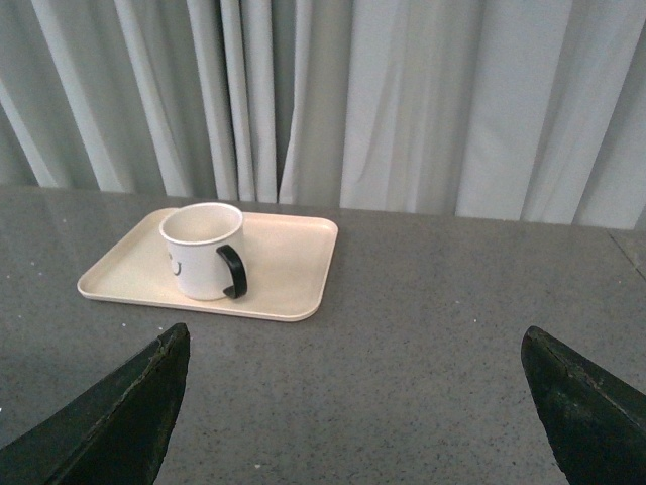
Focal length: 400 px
(1) gripper to the mug at (203, 232): go left or go right? Answer in JSON.
Solution: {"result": "left"}
(2) How far does the arm still need to advance before the fingertips are even with the mug at (203, 232) (mm)? Answer in JSON.
Solution: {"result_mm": 374}
